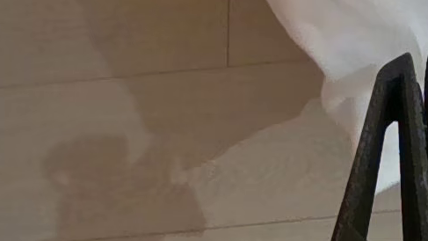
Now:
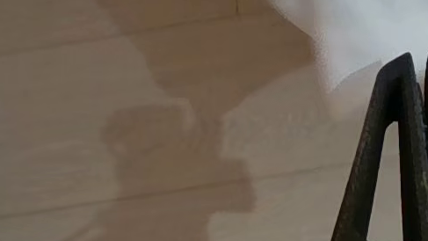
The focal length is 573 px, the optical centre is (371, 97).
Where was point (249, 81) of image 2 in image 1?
[235, 131]
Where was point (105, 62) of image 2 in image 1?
[95, 103]
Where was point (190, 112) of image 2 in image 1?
[175, 157]
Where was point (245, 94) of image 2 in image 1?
[231, 144]
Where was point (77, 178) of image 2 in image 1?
[57, 216]
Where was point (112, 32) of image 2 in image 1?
[105, 75]
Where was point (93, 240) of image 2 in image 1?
out of view
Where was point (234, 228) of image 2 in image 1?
out of view
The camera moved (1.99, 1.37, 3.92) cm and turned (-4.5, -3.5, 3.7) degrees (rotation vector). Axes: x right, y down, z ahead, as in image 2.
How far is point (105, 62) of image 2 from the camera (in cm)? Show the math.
Match in image 1: (95, 103)
Lens distortion: small
Corrected for the turn = (95, 103) rotated by (4.5, 3.5, -3.7) degrees = (136, 75)
Disparity in x = 136 − 105 = 31 px
Pixels from centre = 136 − 371 = -235 px
Depth = (focal length × move right − pixels from centre × move ahead) / disparity = (573 × 1.99 − (-235) × 3.92) / 31 = (1140.27 − (-921.2)) / 31 = 2061.47 / 31 = 66.5 cm
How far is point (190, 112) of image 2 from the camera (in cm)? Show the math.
Match in image 1: (175, 157)
Lens distortion: small
Corrected for the turn = (175, 157) rotated by (4.5, 3.5, -3.7) degrees = (217, 122)
Disparity in x = 217 − 190 = 27 px
Pixels from centre = 217 − 371 = -154 px
Depth = (focal length × move right − pixels from centre × move ahead) / disparity = (573 × 1.99 − (-154) × 3.92) / 27 = (1140.27 − (-603.68)) / 27 = 1743.95 / 27 = 64.6 cm
